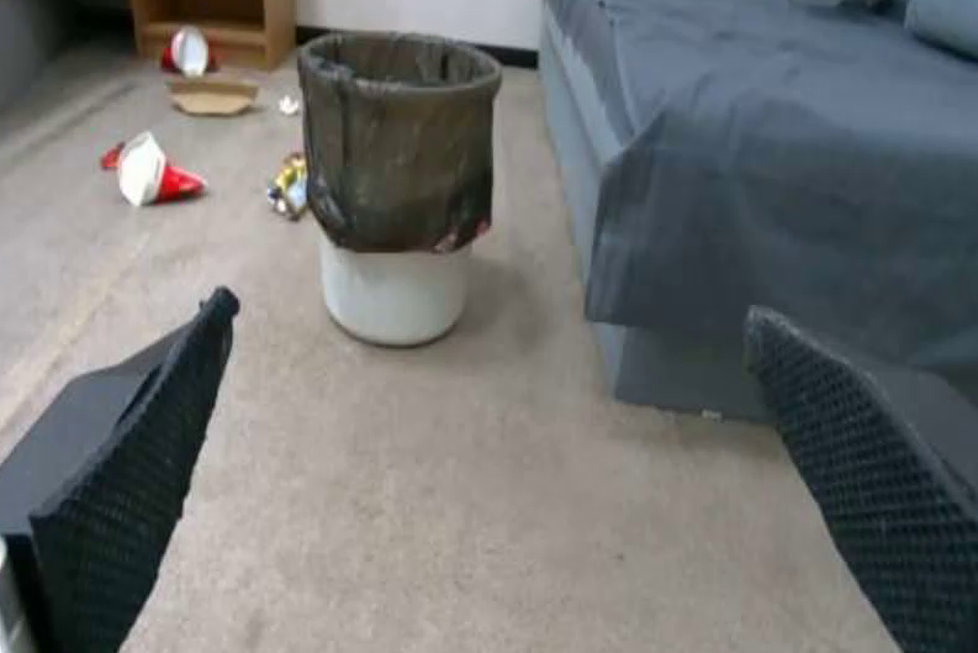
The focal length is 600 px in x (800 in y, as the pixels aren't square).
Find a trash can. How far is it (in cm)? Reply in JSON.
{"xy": [397, 122], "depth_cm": 66.6}
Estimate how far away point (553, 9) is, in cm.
138.4
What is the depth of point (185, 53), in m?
1.616
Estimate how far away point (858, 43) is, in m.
0.911
